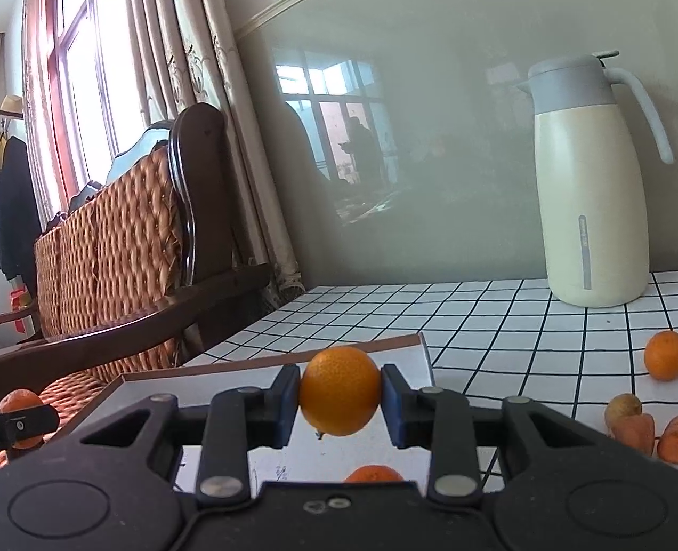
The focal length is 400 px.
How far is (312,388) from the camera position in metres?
0.127

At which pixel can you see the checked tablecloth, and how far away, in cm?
(510,322), 40.3 cm

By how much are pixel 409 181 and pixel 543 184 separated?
0.254m

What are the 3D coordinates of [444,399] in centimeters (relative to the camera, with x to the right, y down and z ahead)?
(2.5, 3.0, 9.0)

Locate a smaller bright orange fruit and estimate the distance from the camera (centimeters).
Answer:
[340,392], 12.4 centimeters

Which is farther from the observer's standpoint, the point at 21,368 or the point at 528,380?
the point at 21,368

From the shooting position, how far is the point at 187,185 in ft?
2.162

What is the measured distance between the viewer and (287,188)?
2.492 feet

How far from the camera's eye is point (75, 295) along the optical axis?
1097mm

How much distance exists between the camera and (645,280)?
13.74 inches

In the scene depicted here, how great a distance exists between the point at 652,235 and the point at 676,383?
28.8 cm

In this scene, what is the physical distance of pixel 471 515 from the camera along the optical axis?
4.9cm

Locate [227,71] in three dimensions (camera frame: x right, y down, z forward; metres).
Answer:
(-0.218, -0.397, 0.680)

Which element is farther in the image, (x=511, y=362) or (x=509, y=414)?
(x=511, y=362)

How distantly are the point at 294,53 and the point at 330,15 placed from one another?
10.1cm

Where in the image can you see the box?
(403,349)

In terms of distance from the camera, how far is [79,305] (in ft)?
3.504

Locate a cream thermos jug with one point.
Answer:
(592, 184)

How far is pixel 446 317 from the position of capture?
462 millimetres

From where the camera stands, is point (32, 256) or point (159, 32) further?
point (32, 256)

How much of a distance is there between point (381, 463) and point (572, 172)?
328 mm
